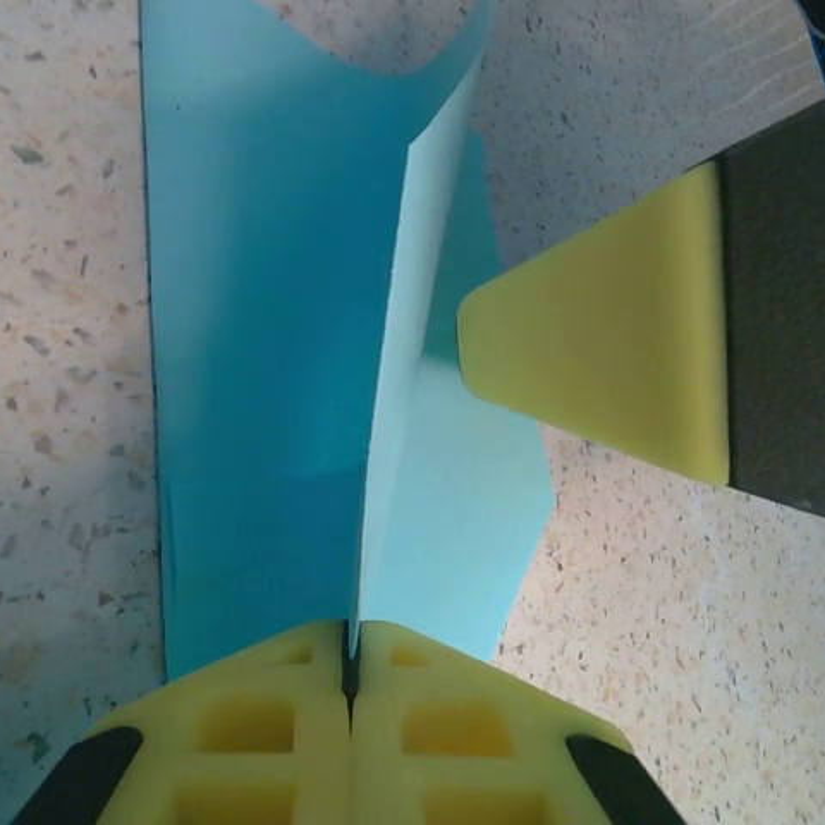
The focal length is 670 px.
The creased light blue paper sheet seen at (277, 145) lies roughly 10 centimeters from the fingertips.
